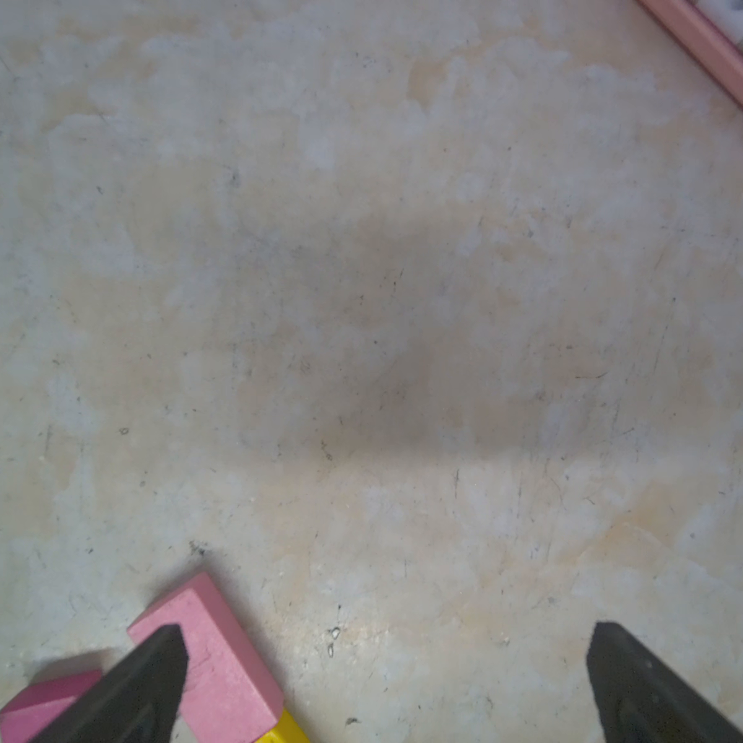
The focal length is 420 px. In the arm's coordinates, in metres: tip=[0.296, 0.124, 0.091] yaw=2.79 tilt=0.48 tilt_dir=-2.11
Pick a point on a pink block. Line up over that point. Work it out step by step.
Pink block: pixel (232, 700)
Going straight down, the gripper lands at: (377, 520)
Gap right in the image: about -0.054 m
Gap up in the image: about -0.057 m
Image right, in the arm's axes = (cos(yaw), sin(yaw)) = (cos(2.79), sin(2.79)) = (-0.939, 0.344)
Image up, in the arm's axes = (-sin(yaw), cos(yaw)) = (-0.344, -0.939)
Move = gap right * image right + gap up * image up = -0.054 * (-0.939, 0.344) + (-0.057) * (-0.344, -0.939) = (0.070, 0.035) m
Goal = tip + move = (0.296, 0.124) + (0.070, 0.035) = (0.366, 0.159) m
Distance to move = sqrt(0.070^2 + 0.035^2) = 0.078 m
Lined up to begin with (within 0.02 m)? 0.078 >= 0.02, so no
